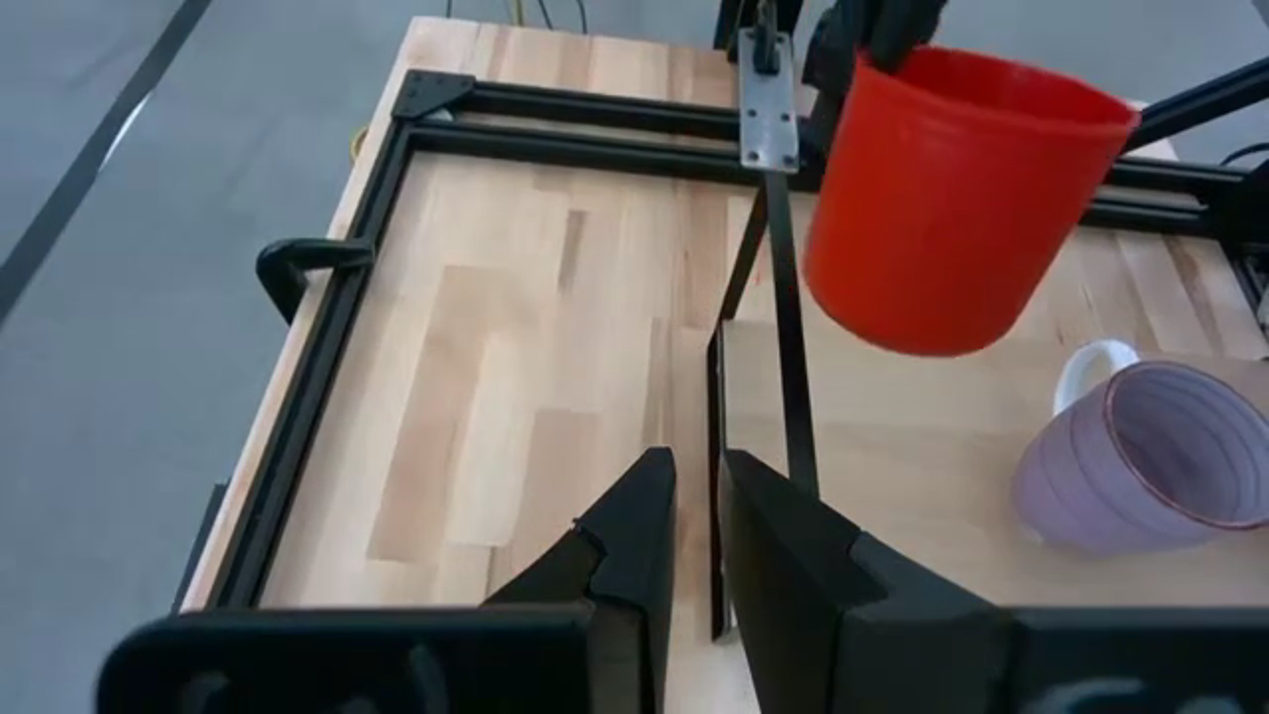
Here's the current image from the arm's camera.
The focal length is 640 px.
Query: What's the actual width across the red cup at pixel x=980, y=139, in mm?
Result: 77 mm.
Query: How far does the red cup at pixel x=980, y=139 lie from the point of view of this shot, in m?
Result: 0.180 m.
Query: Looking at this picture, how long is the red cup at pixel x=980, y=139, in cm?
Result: 11.0 cm.
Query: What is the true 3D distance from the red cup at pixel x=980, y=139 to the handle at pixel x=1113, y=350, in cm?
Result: 26.6 cm.
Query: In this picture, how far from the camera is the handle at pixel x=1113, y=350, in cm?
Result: 36.9 cm.
